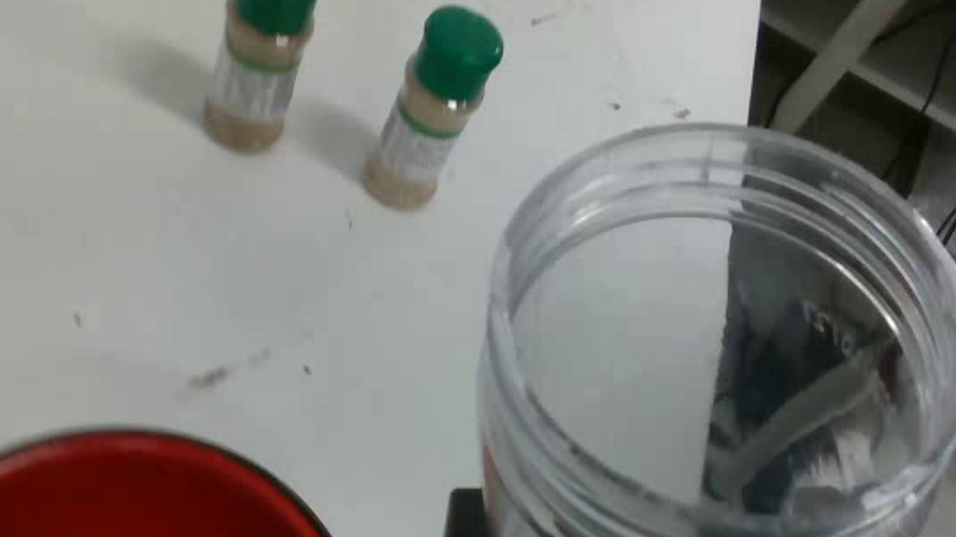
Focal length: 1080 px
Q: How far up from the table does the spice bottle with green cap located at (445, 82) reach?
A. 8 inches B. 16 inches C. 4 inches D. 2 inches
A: C.
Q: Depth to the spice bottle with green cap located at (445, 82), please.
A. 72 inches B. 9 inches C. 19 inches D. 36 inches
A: C.
